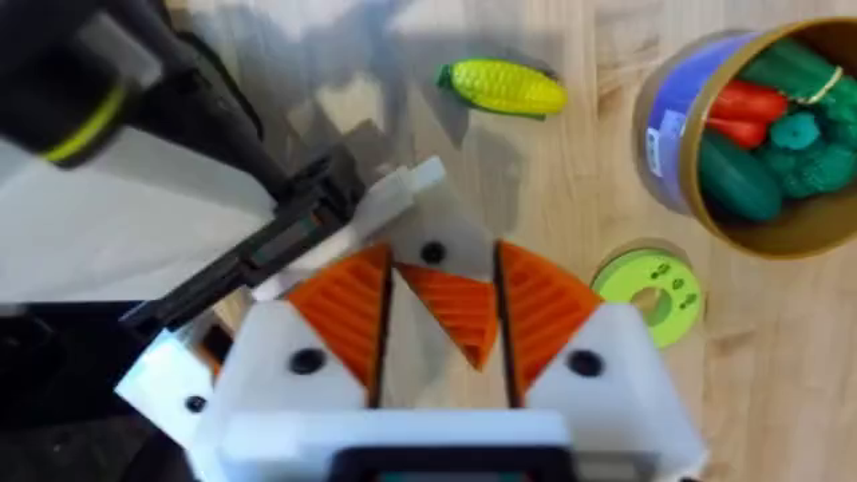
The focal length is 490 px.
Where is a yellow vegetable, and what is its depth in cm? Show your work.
Location: (502, 87)
Edge pixels: (437, 76), (567, 97)
Apparent span = √((567 − 437)² + (97 − 76)²) = 132 px
Physical span ≈ 9.0 cm
Depth = focal length × physical span / apparent span = 490 × 9.0 / 132 = 33.4 cm
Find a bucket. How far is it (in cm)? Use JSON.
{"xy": [670, 134], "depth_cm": 30.2}
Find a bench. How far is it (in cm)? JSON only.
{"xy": [604, 201], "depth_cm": 38.6}
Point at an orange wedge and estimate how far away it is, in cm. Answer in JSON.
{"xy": [453, 315], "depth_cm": 21.6}
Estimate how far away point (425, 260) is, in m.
0.199
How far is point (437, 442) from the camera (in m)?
0.102
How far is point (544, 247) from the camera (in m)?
0.397
